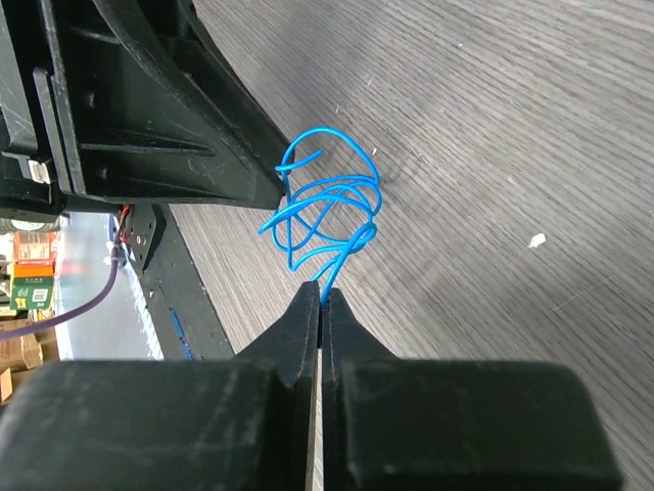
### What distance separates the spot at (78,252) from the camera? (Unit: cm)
about 64.2 centimetres

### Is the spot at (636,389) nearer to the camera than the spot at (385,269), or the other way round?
the spot at (636,389)

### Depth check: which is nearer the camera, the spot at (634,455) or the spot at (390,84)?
the spot at (634,455)

